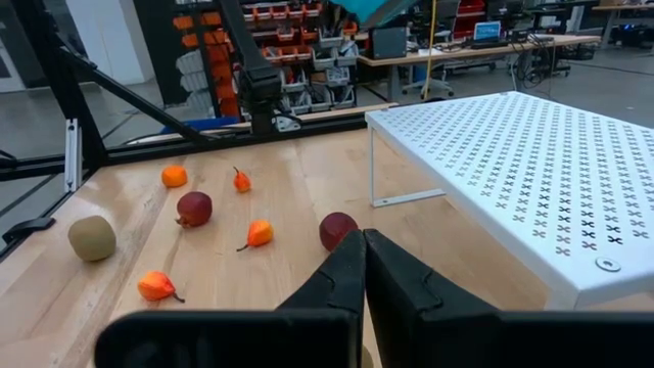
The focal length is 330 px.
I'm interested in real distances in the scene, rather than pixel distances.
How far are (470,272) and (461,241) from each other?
2.07 inches

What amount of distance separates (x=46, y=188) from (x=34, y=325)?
3119 mm

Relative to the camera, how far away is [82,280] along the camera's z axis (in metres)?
0.389

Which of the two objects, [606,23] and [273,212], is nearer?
[273,212]

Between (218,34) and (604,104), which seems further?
(604,104)

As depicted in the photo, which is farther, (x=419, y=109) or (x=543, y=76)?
(x=543, y=76)

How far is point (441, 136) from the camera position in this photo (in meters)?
0.329

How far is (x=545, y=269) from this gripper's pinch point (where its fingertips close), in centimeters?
12.1

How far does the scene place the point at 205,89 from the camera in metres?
2.717

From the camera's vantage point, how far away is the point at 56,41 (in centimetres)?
59.6

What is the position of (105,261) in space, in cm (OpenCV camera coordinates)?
(-28.4, 9.6, 41.9)

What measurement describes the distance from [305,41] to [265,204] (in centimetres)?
201.7

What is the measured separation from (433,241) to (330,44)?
2.091m

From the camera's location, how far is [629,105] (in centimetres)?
291.5

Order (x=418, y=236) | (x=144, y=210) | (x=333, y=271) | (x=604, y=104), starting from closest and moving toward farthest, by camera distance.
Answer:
(x=333, y=271) → (x=418, y=236) → (x=144, y=210) → (x=604, y=104)

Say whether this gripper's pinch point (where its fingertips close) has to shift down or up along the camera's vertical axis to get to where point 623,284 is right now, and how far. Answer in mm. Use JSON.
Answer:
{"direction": "down", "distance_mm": 29}

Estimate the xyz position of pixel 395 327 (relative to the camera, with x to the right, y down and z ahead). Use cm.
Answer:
(1.4, 3.0, 6.9)

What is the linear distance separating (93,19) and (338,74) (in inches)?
153.79

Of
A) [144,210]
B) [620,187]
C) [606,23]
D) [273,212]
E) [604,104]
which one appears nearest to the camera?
[620,187]

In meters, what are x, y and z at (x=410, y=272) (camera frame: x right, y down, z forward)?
(0.018, 0.019, 0.074)

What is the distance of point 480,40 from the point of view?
259.8cm

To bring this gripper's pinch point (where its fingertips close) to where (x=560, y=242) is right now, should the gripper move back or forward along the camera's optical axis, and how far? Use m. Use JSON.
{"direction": "forward", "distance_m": 0.069}

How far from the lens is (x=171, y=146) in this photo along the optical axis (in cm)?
73.5

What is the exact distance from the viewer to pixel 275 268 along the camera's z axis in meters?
0.382

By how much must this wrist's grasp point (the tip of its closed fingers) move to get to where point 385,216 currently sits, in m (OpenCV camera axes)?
(0.069, 0.024, 0.351)

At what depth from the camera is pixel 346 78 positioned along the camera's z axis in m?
2.371

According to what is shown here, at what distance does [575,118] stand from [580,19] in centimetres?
579.0
